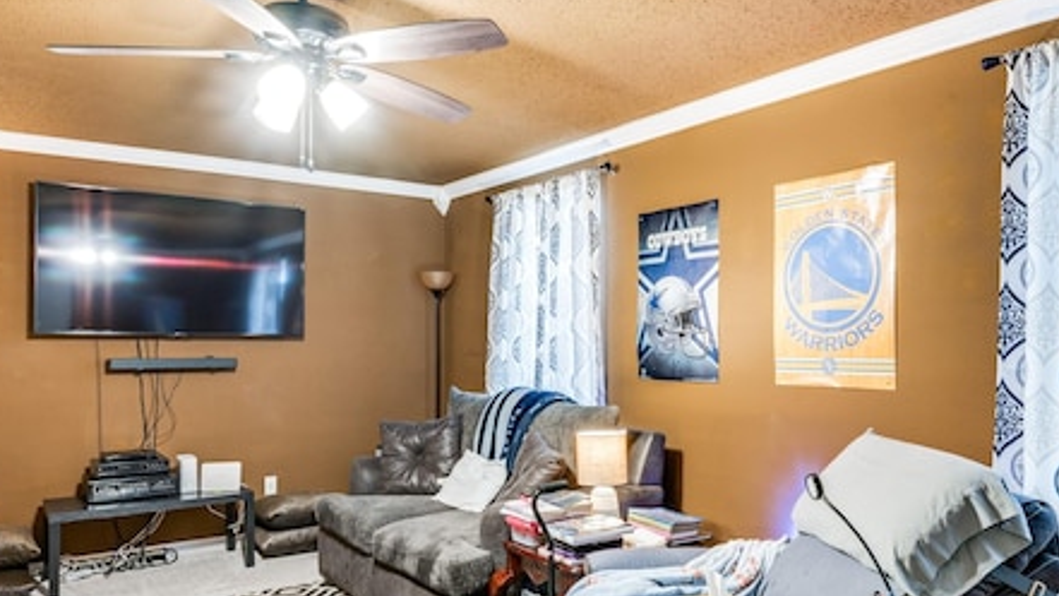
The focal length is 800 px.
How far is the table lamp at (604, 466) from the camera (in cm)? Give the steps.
Edges: (602, 428), (602, 514)
Real size ≈ 38.7 cm
Apparent size = 514 - 428 = 86 px
Distance from the camera = focal length × real size / apparent size = 800 × 38.7 / 86 = 360.0 cm
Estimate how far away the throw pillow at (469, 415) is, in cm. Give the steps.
Edges: (473, 390), (461, 452)
Real size ≈ 37.7 cm
Apparent size = √((473 - 461)² + (452 - 390)²) = 63 px
Distance from the camera = focal length × real size / apparent size = 800 × 37.7 / 63 = 478.7 cm
